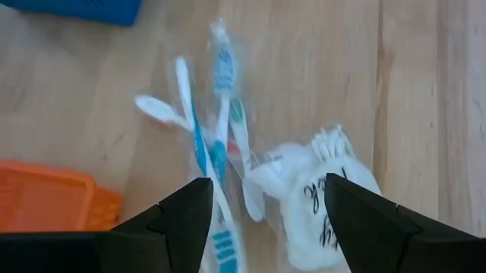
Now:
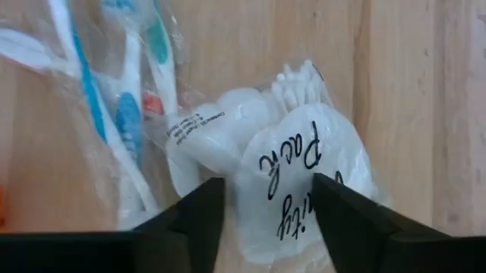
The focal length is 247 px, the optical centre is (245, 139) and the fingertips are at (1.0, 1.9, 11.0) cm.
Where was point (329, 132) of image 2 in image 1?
[352, 178]
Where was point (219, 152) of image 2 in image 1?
[276, 183]
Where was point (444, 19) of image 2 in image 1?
[446, 102]
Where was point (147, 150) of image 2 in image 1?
[229, 179]
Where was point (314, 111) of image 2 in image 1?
[342, 161]
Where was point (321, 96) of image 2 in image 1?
[348, 152]
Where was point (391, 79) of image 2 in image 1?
[404, 142]
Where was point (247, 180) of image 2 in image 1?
[295, 202]
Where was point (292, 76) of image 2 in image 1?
[326, 136]
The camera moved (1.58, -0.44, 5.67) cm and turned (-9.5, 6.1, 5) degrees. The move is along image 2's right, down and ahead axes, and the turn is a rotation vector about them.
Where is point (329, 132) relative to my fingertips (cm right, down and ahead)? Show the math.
In image 1: (352, 178)
Lens distortion: small
Without the rotation = (352, 178) rotated by (9.5, -6.1, -5) degrees = (322, 128)
Shift in x = 322 - 329 = -7 px, too small to triangulate
Depth ≈ 10.8 cm
Right of the camera = (x - centre x) × depth / focal length = (329 - 245) × 10.8 / 247 = 3.7 cm
Down from the camera = (y - centre y) × depth / focal length = (132 - 139) × 10.8 / 247 = -0.3 cm
Offset = (right, down, depth) - fingertips = (3.7, -0.3, 10.8) - (1.0, 1.9, 11.0) = (2.7, -2.2, -0.2) cm
Between the fingers? no
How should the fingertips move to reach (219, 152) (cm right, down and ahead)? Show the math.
In image 1: (276, 183)
Lens distortion: small
Without the rotation = (276, 183) rotated by (9.5, -6.1, -5) degrees = (251, 140)
Shift in x = 251 - 219 = 32 px
Pixels from centre = 251 - 245 = 6 px
Depth = (focal length × move right - pixels from centre × move ahead) / shift = (247 × 1.58 - 6 × 5.67) / 32 = (390.26 - 34.02) / 32 = 356.24 / 32 = 11.1 cm
Right of the camera = (x - centre x) × depth / focal length = (219 - 245) × 11.1 / 247 = -1.2 cm
Down from the camera = (y - centre y) × depth / focal length = (152 - 139) × 11.1 / 247 = 0.6 cm
Offset = (right, down, depth) - fingertips = (-1.2, 0.6, 11.1) - (1.0, 1.9, 11.0) = (-2.2, -1.3, 0.1) cm
Between the fingers? maybe
